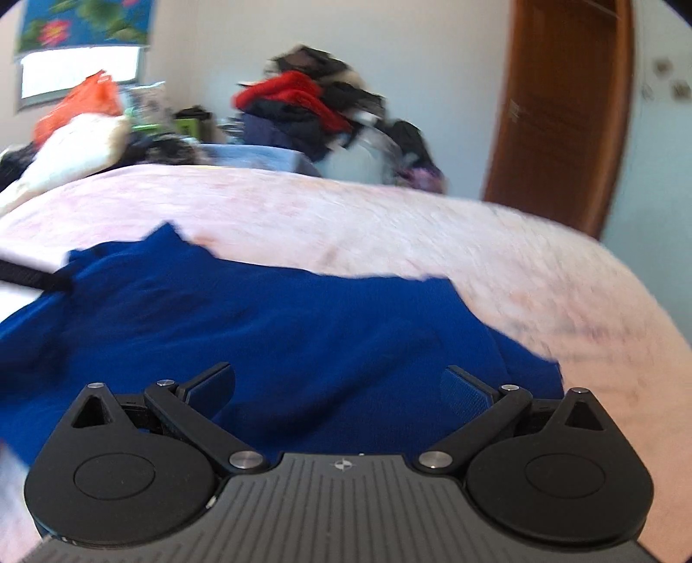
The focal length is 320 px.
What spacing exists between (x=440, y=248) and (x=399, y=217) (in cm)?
10.8

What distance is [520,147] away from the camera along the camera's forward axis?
1.831 m

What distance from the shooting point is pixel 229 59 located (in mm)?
2037

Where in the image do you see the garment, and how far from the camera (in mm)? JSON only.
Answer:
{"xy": [303, 320], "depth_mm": 231}

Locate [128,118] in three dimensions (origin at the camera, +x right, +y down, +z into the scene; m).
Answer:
(-0.628, -0.500, 0.692)

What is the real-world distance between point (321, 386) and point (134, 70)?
285.6 cm

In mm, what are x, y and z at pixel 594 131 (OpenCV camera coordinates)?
(1803, -1129, 1571)

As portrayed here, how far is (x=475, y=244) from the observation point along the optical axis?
418 mm

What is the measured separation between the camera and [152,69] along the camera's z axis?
6.027 ft

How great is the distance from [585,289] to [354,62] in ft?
7.285

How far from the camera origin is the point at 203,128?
2.257 meters

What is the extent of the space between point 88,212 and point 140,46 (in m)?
2.464

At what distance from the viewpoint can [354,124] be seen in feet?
5.711

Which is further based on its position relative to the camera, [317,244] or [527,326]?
[317,244]

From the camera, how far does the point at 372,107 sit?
70.86 inches

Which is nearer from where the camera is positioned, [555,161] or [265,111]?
[265,111]

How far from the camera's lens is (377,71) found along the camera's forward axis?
6.114ft

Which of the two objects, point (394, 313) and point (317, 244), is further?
point (317, 244)
